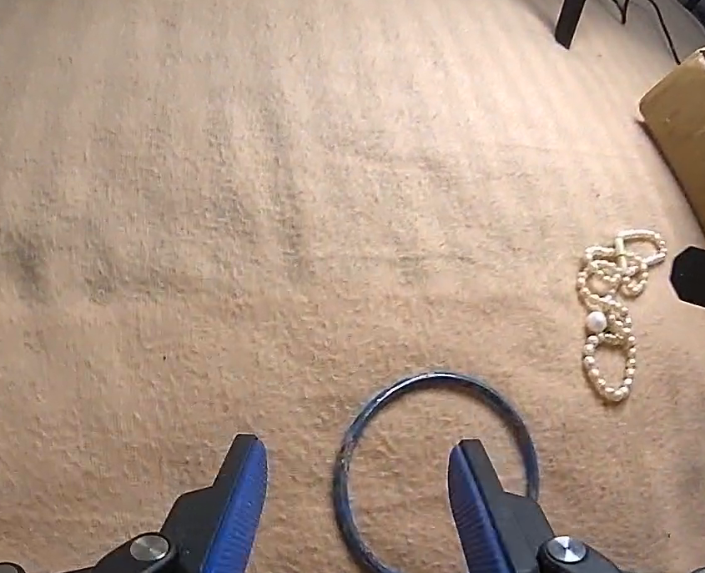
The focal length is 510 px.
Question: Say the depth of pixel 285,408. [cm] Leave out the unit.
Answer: 14.7

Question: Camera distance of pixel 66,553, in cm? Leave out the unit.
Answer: 11.0

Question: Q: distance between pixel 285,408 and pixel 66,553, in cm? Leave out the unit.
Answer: 7.8

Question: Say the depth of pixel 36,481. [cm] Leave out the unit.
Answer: 11.5

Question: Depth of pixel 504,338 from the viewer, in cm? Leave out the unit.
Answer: 18.0

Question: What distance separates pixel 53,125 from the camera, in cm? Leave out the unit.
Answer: 16.3

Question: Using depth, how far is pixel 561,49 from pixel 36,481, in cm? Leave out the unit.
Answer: 35.6

